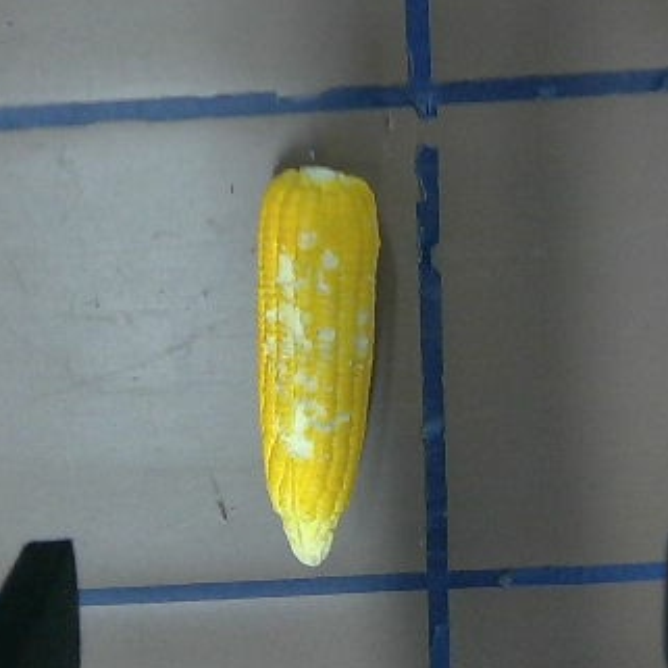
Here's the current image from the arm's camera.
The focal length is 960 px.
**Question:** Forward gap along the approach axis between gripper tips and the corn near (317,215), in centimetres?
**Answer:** 22.0 cm

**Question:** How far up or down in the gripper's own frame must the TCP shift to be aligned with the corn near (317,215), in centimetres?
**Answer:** up: 3.4 cm

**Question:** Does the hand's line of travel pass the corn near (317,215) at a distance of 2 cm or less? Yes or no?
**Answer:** no

